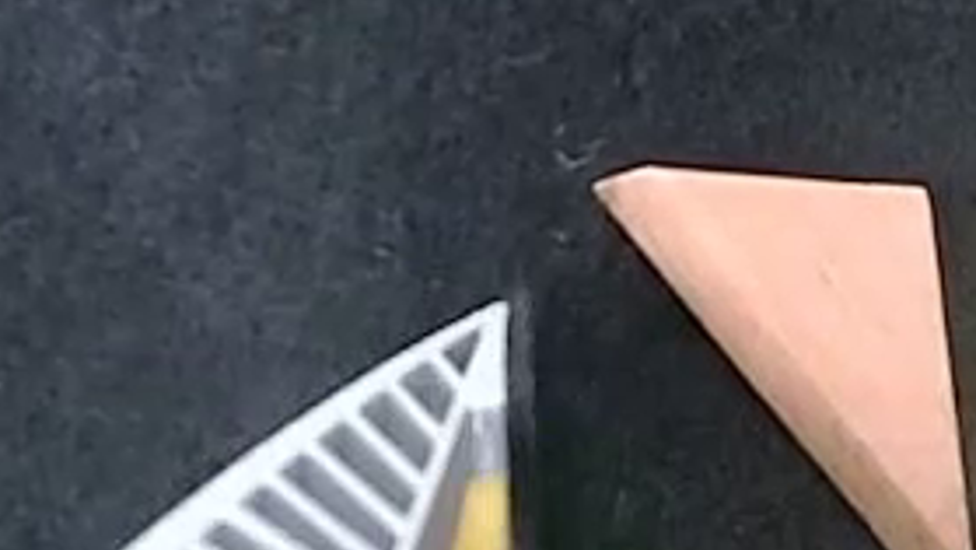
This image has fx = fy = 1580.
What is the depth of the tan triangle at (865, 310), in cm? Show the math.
True span ≈ 2.3 cm
Opposite edges: (759, 398), (934, 254)
Span in the image = sqrt((934 - 759)^2 + (398 - 254)^2) = 227 px
Depth = focal length * true span / span in the image = 1580 * 2.3 / 227 = 16.0 cm
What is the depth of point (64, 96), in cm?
16.3
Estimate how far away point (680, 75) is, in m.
0.164
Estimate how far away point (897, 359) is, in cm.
16.0
